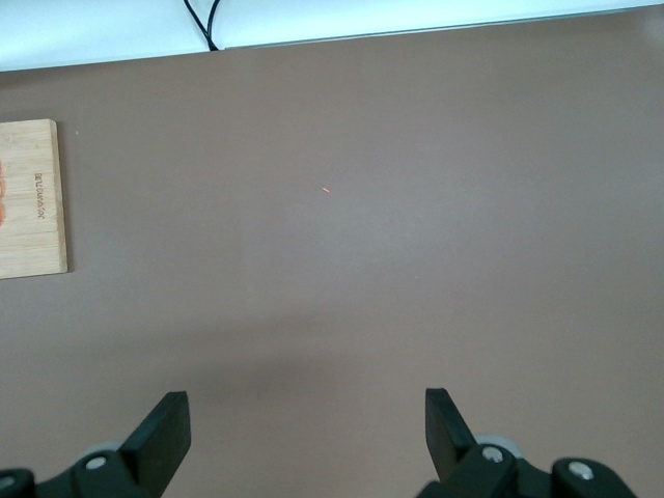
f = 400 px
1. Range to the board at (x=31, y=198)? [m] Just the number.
0.609
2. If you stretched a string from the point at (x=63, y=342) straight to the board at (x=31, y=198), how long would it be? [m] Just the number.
0.227
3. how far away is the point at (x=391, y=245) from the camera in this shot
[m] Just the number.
0.622
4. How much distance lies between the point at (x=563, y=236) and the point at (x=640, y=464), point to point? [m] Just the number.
0.366
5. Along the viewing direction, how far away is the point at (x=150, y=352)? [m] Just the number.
0.614
